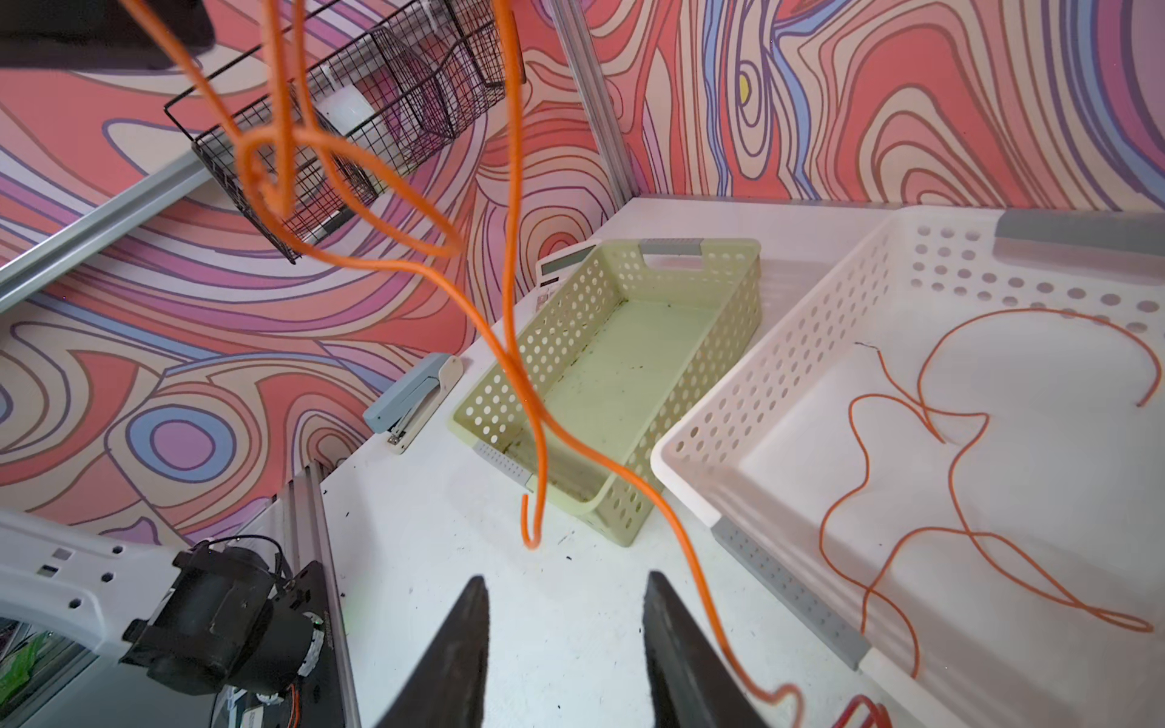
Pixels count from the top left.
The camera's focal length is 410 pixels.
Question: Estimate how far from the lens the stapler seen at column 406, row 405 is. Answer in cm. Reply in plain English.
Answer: The camera is separated from the stapler seen at column 406, row 405 by 56.5 cm.

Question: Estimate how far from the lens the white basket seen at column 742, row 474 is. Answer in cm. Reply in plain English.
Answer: The camera is separated from the white basket seen at column 742, row 474 by 32.8 cm.

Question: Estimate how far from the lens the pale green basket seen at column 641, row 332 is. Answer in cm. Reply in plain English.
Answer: The camera is separated from the pale green basket seen at column 641, row 332 by 50.4 cm.

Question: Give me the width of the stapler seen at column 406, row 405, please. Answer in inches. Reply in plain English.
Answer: A gripper closing on the stapler seen at column 406, row 405 needs an opening of about 2.5 in.

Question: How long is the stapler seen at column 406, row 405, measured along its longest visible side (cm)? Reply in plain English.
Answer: Based on the photo, the length of the stapler seen at column 406, row 405 is estimated at 14.2 cm.

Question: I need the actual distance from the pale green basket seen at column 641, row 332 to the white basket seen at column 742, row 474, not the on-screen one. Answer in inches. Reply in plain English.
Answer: The actual distance between the pale green basket seen at column 641, row 332 and the white basket seen at column 742, row 474 is close to 8.6 in.

